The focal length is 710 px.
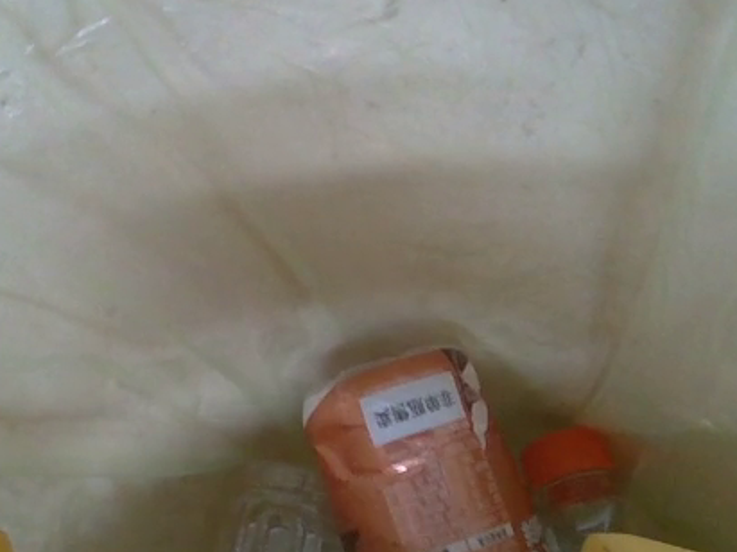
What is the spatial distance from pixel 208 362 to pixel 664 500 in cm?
14.6

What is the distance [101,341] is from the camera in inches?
6.75

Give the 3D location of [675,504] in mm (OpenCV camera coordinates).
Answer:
(91, 68, 219)

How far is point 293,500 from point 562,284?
120 mm

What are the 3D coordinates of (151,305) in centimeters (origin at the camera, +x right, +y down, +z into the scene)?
(-5.4, 0.7, 17.2)

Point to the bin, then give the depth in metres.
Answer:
[164, 198], 0.148 metres

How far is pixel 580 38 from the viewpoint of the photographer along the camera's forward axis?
0.378ft

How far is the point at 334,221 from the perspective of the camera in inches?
6.59

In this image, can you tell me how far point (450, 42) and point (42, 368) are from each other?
119mm

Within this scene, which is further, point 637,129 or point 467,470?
point 467,470

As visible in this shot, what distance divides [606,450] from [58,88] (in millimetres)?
209

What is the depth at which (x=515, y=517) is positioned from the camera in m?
0.19

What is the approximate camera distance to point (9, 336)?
154 mm

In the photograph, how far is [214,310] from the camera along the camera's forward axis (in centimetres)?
18.5

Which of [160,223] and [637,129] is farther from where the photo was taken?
[160,223]

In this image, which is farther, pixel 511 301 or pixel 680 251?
pixel 511 301

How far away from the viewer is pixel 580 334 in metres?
0.19

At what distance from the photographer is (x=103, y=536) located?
0.20 metres
